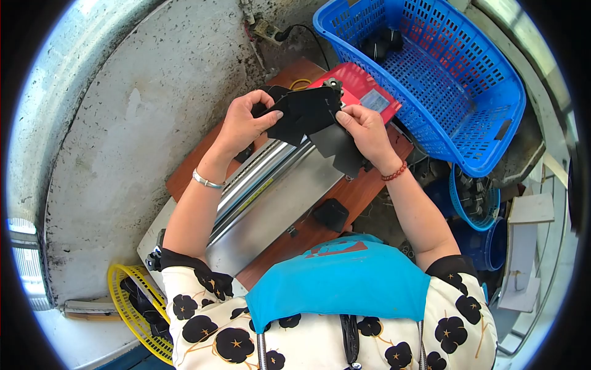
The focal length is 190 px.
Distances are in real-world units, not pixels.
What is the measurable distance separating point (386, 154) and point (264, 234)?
16.35 inches

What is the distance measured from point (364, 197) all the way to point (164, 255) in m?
0.584

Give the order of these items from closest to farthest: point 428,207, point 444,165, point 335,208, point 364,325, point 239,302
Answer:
point 364,325
point 239,302
point 428,207
point 335,208
point 444,165

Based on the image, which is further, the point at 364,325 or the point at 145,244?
the point at 145,244

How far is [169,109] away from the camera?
462mm

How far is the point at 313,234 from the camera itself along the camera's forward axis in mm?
590

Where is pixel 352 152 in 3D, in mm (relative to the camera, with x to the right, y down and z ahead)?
(95, -61, 306)

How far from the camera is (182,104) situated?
1.620 feet

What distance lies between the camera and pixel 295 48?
0.686 m

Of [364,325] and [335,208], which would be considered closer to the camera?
[364,325]

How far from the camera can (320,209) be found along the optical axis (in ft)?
1.967

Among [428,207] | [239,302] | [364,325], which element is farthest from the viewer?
[428,207]

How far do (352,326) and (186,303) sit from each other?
20.8 centimetres

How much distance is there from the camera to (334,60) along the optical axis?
0.811 m

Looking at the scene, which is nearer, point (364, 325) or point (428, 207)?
point (364, 325)

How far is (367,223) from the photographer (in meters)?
1.340

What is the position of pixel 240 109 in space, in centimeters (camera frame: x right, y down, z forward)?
(-8.3, -11.8, 25.5)

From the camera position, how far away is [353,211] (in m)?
0.599

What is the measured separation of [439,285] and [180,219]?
365 mm

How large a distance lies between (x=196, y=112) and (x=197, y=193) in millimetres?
477

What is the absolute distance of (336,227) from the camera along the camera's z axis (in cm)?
56.7

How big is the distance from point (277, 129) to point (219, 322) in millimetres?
311

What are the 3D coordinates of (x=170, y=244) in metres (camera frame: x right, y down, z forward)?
(-0.200, 0.088, 0.242)
